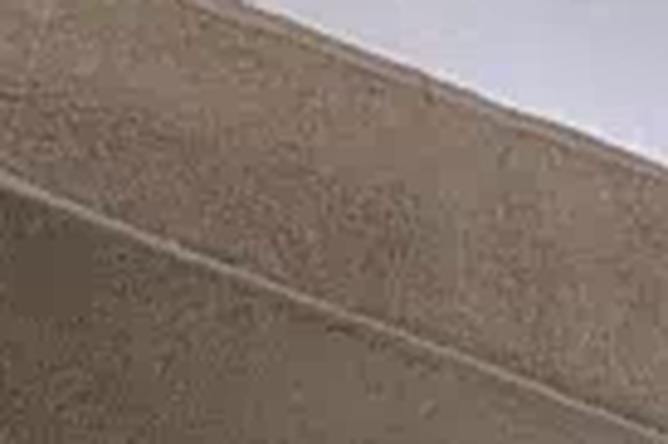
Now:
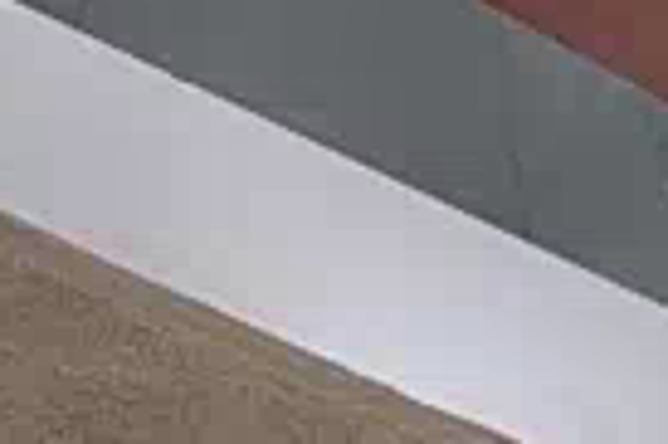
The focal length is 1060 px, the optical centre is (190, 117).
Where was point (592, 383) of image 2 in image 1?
out of view
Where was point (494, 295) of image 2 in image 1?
[591, 8]
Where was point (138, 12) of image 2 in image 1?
out of view
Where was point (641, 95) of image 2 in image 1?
out of view
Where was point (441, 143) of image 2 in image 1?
out of view
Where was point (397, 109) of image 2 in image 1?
out of view
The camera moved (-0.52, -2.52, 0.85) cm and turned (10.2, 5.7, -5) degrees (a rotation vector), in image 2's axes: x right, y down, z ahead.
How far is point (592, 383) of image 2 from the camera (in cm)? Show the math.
Match in image 1: out of view, so can't triangulate
Depth by eye ≈ 40.1 cm
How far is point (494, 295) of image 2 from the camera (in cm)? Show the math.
Match in image 1: (591, 8)
Lens distortion: small
With the camera's turn undone = (591, 8) rotated by (-10.2, -5.7, 5) degrees = (474, 227)
Shift in y = 227 - 295 = -68 px
Pixels from centre = 227 - 117 = 110 px
Depth = (focal length * move down - pixels from centre * move ahead) / shift = (1060 * (-2.52) - 110 * 0.85) / (-68) = (-2671.2 - 93.5) / (-68) = -2764.7 / (-68) = 40.7 cm
